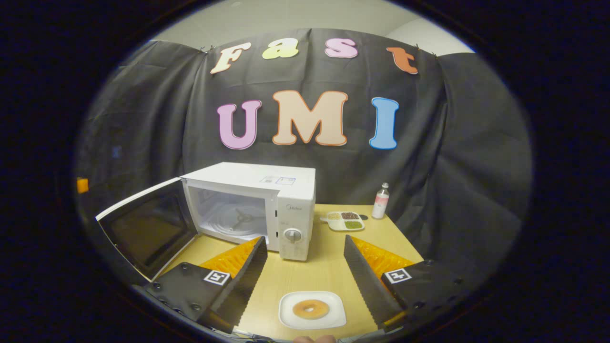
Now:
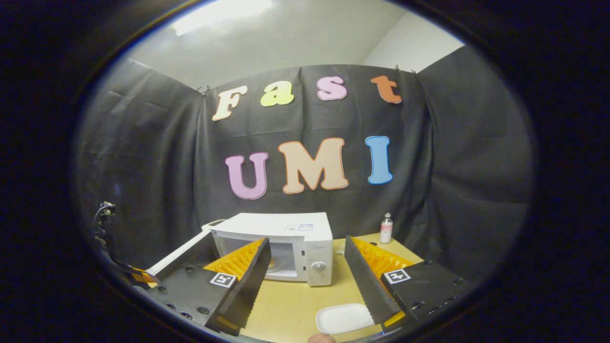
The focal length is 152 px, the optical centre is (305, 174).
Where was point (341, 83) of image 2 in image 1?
[352, 45]
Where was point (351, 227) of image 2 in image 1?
[342, 194]
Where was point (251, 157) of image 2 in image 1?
[244, 105]
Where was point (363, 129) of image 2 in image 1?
[371, 89]
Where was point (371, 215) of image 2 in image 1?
[366, 182]
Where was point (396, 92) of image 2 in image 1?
[413, 65]
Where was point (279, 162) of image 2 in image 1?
[272, 110]
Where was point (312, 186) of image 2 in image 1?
[306, 139]
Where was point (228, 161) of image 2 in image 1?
[219, 109]
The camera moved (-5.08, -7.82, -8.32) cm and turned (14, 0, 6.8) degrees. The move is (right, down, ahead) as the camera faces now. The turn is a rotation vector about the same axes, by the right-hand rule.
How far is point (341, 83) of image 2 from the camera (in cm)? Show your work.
In image 1: (352, 45)
Lens distortion: too large to triangulate
Estimated depth ~ 83.0 cm
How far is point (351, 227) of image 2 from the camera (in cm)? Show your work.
In image 1: (342, 194)
Lens distortion: too large to triangulate
Estimated depth ~ 86.5 cm
